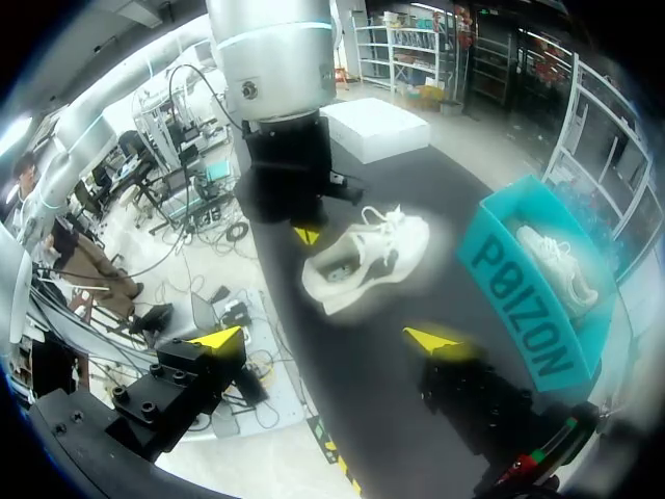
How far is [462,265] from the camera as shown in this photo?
0.415 meters

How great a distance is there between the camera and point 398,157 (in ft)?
2.171

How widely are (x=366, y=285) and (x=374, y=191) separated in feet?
0.949

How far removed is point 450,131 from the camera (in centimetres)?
220.2

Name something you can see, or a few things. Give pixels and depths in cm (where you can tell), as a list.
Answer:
- shoebox (525, 301)
- shoe (363, 256): 34.9 cm

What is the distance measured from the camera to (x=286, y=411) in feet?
2.692

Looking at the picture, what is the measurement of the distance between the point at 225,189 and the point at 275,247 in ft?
5.631

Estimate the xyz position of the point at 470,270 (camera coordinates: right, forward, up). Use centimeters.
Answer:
(31.1, 39.6, -4.0)

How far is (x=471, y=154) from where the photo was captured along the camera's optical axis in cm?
188.6

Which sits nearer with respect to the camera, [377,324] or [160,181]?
[377,324]

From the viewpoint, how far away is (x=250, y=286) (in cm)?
135.3

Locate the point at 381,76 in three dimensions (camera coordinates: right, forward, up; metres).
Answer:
(1.313, 3.755, 4.069)

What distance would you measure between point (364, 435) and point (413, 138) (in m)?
0.824

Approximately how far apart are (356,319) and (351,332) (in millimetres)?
26

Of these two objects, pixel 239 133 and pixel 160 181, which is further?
pixel 160 181

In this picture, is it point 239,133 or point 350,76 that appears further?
point 350,76

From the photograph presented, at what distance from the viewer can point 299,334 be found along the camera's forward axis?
15.51 inches

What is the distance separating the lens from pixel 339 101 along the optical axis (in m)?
1.091
